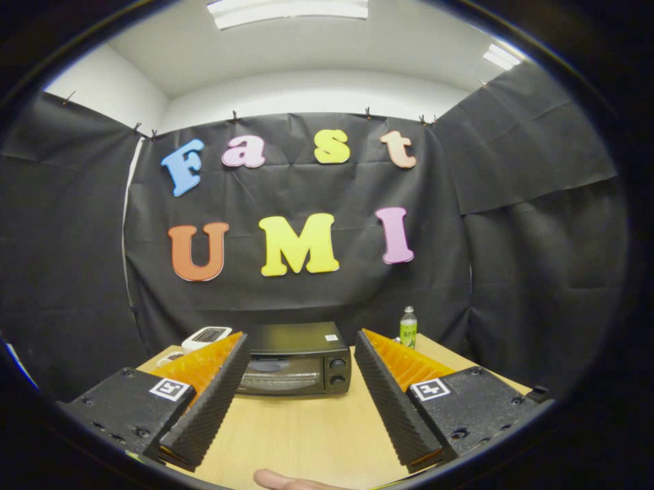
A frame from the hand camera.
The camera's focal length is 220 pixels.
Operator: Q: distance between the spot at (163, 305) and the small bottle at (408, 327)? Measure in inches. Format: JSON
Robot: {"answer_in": 42.1}
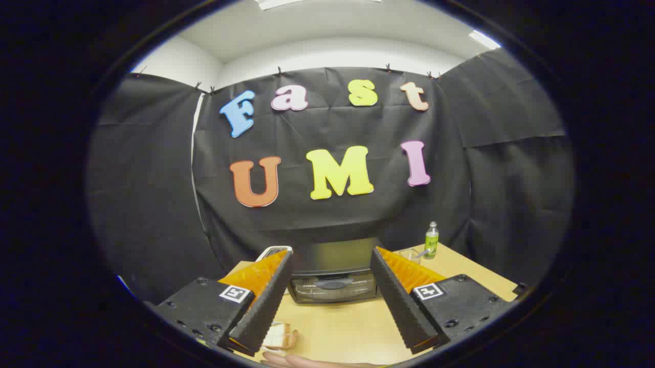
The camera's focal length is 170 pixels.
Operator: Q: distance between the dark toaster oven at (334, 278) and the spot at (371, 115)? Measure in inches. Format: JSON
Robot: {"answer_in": 39.4}
